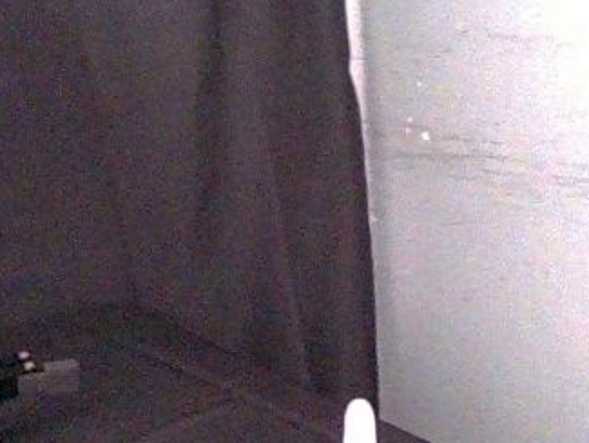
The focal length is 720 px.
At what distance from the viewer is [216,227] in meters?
0.904

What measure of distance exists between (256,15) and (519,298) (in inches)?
17.54

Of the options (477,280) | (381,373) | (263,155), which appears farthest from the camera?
(381,373)

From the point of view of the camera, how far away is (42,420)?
0.614m

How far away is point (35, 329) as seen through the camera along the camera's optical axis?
82.5cm

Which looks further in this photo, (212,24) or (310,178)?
(310,178)

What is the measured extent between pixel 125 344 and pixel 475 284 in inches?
15.98

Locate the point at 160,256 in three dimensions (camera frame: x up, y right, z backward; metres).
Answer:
(-0.045, -0.167, -0.894)

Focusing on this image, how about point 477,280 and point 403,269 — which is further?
point 403,269

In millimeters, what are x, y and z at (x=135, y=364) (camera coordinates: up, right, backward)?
(-143, -160, -713)

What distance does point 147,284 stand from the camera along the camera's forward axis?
89.9cm

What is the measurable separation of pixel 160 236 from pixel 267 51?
25.9 cm

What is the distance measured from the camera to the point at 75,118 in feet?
2.676

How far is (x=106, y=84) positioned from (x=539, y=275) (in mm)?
528

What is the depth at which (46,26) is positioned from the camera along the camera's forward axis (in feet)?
2.548

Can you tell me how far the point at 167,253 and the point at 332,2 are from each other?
363 millimetres

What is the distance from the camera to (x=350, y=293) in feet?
3.032

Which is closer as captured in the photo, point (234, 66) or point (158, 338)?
point (158, 338)

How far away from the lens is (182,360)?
0.709 meters

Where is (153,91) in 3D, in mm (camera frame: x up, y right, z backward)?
(150, -164, -840)

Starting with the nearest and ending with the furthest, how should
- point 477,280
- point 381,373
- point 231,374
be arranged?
1. point 231,374
2. point 477,280
3. point 381,373

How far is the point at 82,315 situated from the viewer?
860 millimetres

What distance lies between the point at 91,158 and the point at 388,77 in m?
0.365
